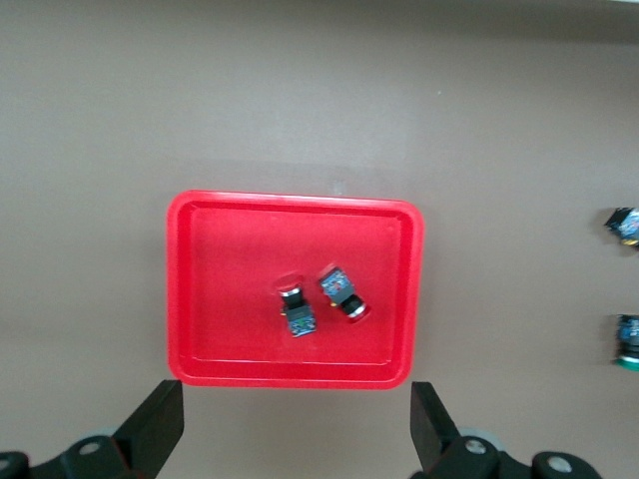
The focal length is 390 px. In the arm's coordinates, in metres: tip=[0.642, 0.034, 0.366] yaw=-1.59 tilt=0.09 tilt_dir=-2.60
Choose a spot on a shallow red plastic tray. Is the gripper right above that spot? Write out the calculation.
Shallow red plastic tray: pixel (236, 243)
Where the gripper would land: (301, 244)
Error right in the image: about -0.089 m
Error up in the image: about 0.003 m
Image right, in the arm's axes = (cos(yaw), sin(yaw)) = (cos(-1.59), sin(-1.59)) = (-0.019, -1.000)
Image up, in the arm's axes = (-sin(yaw), cos(yaw)) = (1.000, -0.019)
Move = error right * image right + error up * image up = -0.089 * (-0.019, -1.000) + 0.003 * (1.000, -0.019) = (0.005, 0.089) m
Target = tip + move = (0.642, 0.034) + (0.005, 0.089) = (0.647, 0.123) m
Length of the move = sqrt(0.005^2 + 0.089^2) = 0.089 m
Lined up (within 0.02 m)? 0.089 >= 0.02, so no
